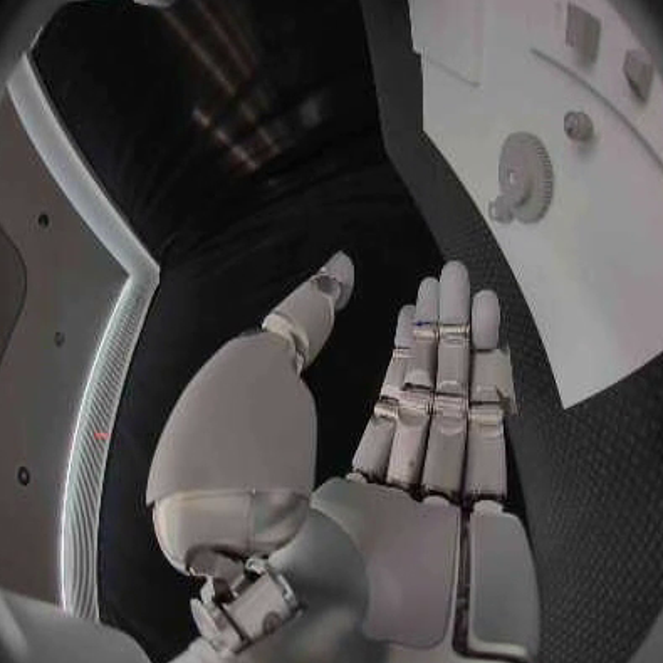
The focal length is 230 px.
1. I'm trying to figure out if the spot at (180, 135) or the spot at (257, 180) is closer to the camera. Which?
The spot at (180, 135).
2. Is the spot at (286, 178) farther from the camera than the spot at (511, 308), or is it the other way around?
The spot at (286, 178).
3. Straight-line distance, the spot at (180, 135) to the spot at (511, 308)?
1.744 m.
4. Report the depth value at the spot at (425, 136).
0.323 m.
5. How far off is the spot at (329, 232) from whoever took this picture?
1.165 m.
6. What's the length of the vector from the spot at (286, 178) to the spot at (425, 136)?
1.348 m.
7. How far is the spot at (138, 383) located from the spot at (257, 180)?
1.405 m.
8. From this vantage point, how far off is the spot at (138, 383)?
1.220 m.
